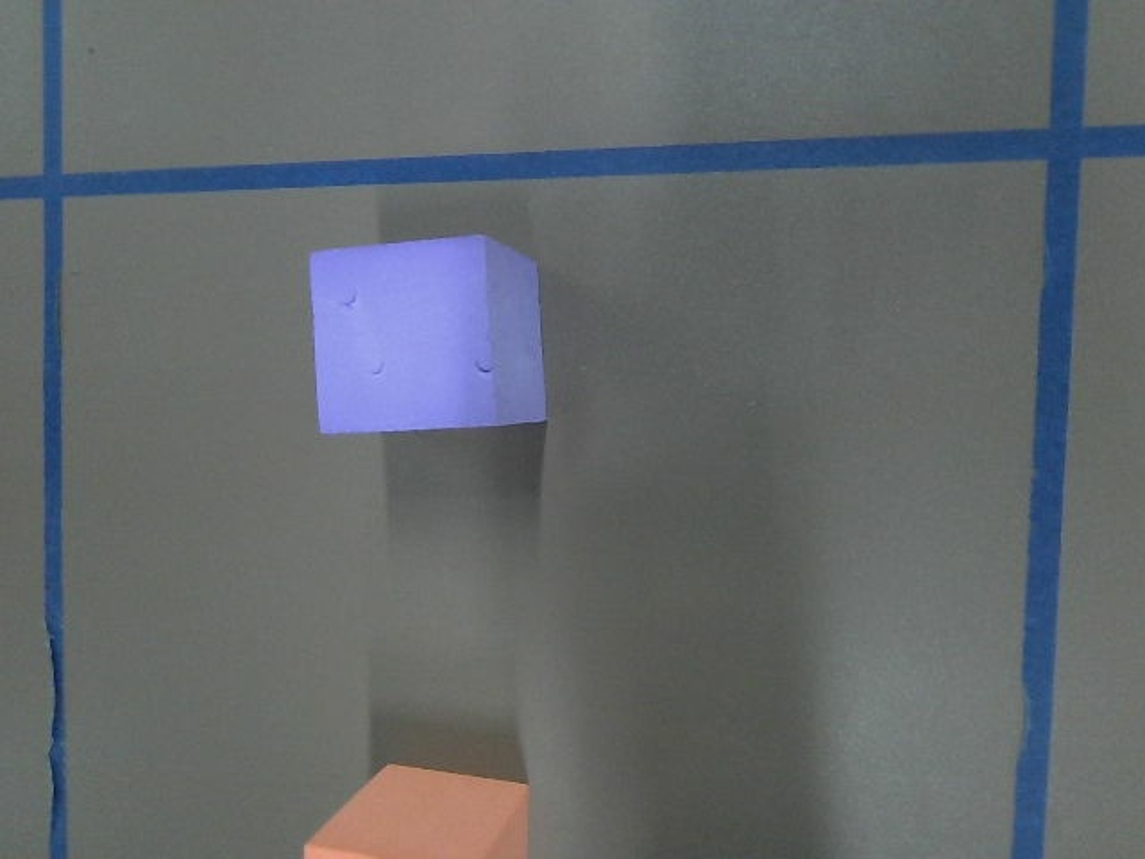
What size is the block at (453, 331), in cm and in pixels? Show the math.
Physical size: about 8.0 cm
Edge pixels: (315, 340), (539, 327)
Apparent size = sqrt((539 - 315)^2 + (340 - 327)^2) = 224 px
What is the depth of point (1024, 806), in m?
0.285
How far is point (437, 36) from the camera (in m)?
0.320
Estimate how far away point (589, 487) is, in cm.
31.5
